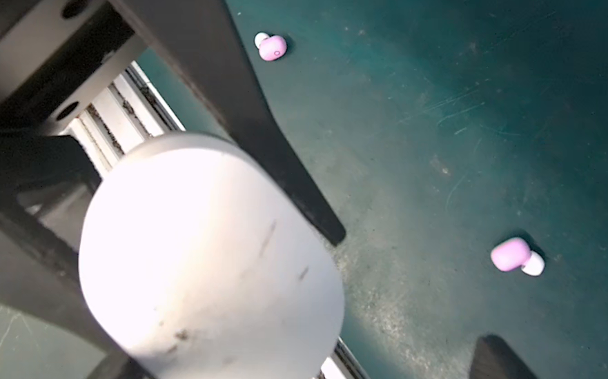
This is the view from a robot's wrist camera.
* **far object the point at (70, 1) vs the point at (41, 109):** point at (41, 109)
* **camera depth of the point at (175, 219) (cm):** 8.1
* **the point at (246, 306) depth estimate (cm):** 8.9
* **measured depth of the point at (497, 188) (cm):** 29.5
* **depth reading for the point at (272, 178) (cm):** 9.3
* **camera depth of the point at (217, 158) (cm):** 8.2
